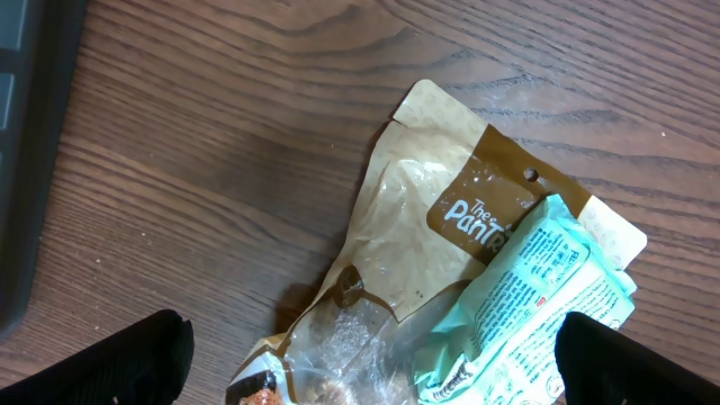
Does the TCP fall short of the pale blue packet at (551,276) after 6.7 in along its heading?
No.
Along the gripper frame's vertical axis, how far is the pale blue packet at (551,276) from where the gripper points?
Down 1.4 in.
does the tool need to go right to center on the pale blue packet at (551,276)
Yes.
